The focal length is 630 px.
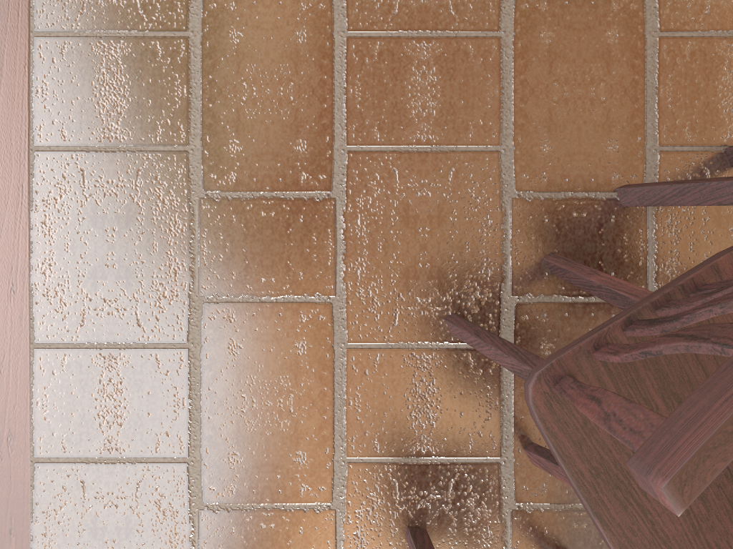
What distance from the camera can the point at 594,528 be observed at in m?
1.67

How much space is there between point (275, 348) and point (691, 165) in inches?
46.9

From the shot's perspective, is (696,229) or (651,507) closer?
(651,507)

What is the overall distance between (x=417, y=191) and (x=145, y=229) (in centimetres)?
72

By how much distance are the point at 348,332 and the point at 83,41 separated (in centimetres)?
103

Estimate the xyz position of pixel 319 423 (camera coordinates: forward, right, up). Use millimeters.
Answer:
(1666, -123, -392)

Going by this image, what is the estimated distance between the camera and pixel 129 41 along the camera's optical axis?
167 cm

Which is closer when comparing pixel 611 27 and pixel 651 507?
pixel 651 507

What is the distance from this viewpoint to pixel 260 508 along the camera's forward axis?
167cm

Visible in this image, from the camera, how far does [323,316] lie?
167 centimetres

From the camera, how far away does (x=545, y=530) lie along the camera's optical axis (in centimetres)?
167

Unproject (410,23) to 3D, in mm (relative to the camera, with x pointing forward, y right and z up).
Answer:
(1666, 116, 658)

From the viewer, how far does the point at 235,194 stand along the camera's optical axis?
167 centimetres

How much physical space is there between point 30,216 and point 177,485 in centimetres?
80

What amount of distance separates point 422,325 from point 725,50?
3.52 feet

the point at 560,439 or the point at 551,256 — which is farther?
the point at 551,256

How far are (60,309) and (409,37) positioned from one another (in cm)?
116

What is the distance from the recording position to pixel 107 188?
1665 mm

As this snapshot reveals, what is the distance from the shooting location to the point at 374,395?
167 cm

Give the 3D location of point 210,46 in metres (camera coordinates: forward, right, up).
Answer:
(1.67, -0.41, 0.60)

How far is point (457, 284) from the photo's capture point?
5.46 feet
